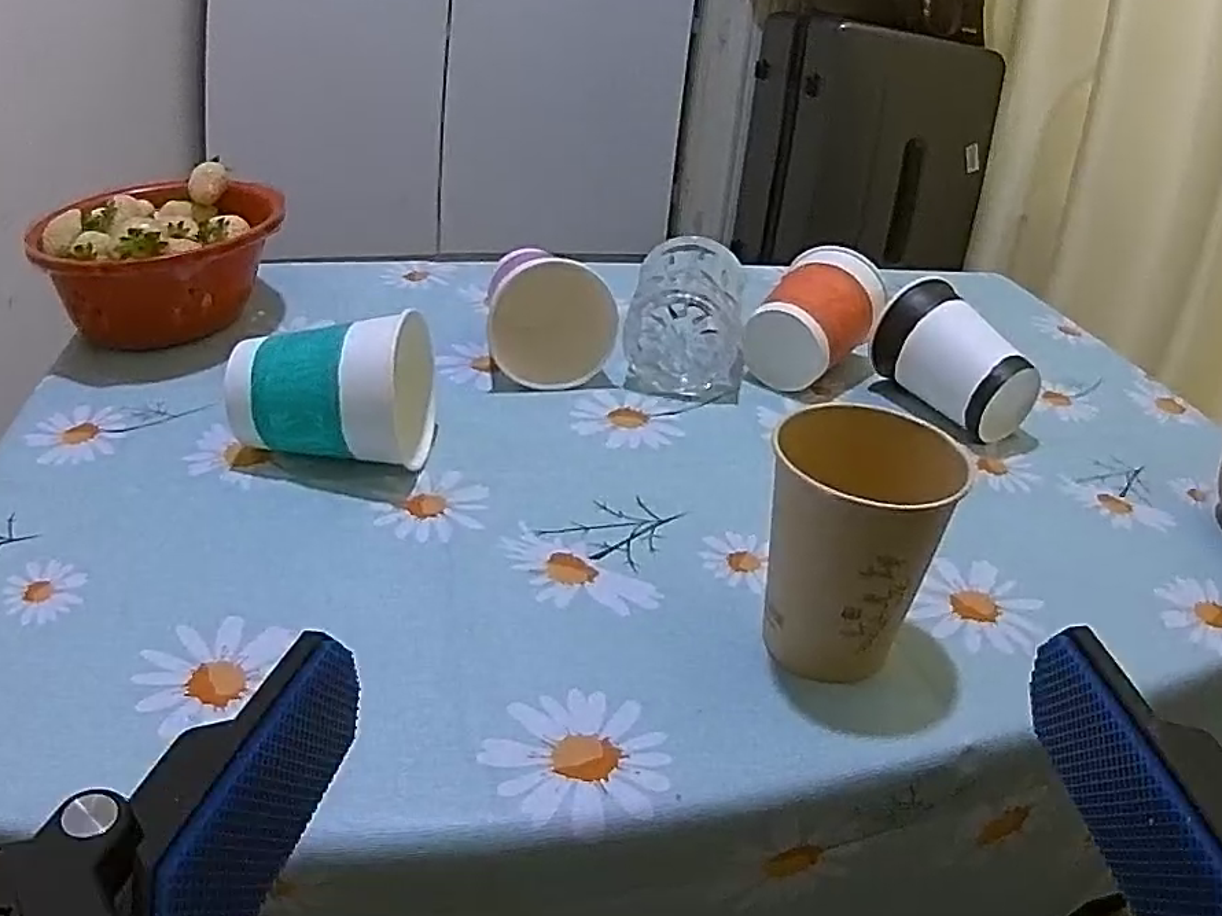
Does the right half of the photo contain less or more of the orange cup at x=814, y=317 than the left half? more
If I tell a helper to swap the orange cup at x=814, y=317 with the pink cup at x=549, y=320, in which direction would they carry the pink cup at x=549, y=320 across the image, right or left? right
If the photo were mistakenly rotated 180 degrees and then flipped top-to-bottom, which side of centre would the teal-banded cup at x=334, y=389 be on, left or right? right
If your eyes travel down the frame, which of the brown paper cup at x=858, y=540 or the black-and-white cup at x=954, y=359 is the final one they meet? the brown paper cup
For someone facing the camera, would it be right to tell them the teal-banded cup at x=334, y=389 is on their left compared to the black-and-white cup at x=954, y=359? no
